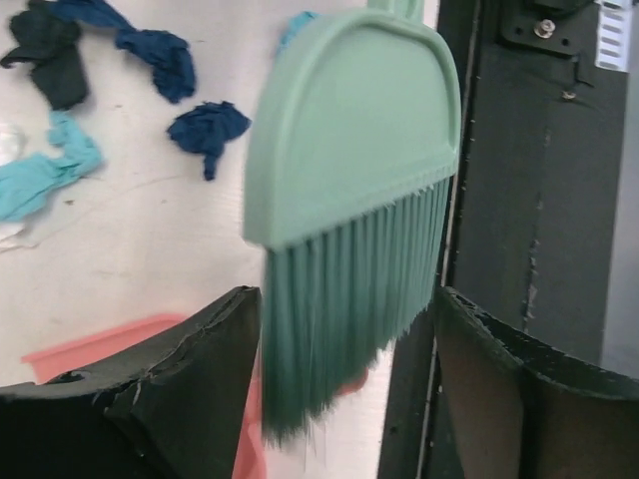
### Depth check: which is nearer the camera, the point at (631,57) or the bristles at (340,299)?
The bristles at (340,299).

### For this photo, is the point at (344,151) or the point at (151,439) closer to the camera?
The point at (151,439) is nearer.

### Compare the depth of the point at (82,114) and the point at (277,315). Which is farther?
The point at (82,114) sits farther back.

